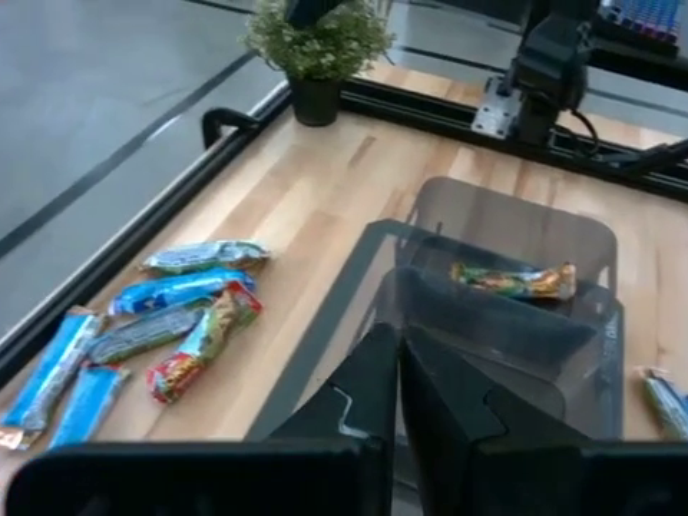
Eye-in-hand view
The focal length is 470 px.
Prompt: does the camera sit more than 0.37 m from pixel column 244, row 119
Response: yes

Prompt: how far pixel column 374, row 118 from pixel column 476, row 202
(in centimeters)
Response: About 27.2 cm.

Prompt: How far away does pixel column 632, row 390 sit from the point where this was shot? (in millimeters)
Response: Roughly 418 mm.

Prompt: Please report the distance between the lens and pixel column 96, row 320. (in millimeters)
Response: Maybe 434 mm.

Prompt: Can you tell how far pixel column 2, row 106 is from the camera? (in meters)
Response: I'd say 2.195 m.

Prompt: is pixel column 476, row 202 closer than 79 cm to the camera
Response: yes

